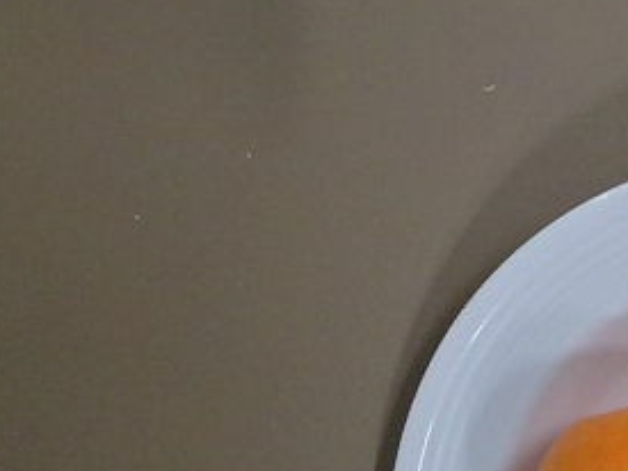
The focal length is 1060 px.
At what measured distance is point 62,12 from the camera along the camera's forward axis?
31.2 cm

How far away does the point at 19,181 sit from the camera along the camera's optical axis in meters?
0.317

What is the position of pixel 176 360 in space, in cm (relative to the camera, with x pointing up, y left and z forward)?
(-3.5, 3.9, 32.2)

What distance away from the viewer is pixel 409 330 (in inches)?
12.64

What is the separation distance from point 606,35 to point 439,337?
4.12 inches

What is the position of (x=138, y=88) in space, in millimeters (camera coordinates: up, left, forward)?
(43, 50, 314)

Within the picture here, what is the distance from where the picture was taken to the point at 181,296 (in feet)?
1.051

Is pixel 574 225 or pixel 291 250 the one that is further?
pixel 291 250

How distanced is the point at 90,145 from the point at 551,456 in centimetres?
15.9

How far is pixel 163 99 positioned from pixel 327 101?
4.7cm

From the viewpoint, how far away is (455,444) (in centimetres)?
31.0

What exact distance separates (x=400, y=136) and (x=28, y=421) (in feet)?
0.437

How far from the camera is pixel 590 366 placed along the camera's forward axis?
0.307 metres

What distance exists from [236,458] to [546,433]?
0.091 m

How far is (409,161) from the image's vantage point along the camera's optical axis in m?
0.316

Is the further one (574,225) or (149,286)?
(149,286)

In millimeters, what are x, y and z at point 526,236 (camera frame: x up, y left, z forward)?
(-1, -64, 318)

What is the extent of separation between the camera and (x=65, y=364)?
323 mm

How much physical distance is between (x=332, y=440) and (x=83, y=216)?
0.097 metres

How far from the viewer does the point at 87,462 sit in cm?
32.6

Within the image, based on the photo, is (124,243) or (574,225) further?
(124,243)
